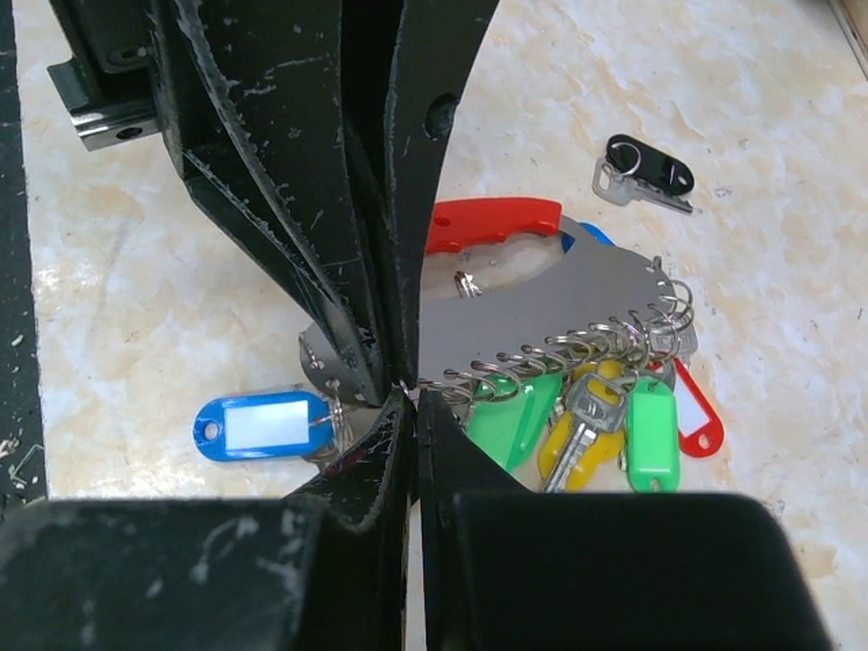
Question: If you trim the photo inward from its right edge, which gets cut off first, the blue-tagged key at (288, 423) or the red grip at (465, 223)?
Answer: The red grip.

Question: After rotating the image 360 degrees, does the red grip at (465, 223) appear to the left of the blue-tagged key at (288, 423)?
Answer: No.

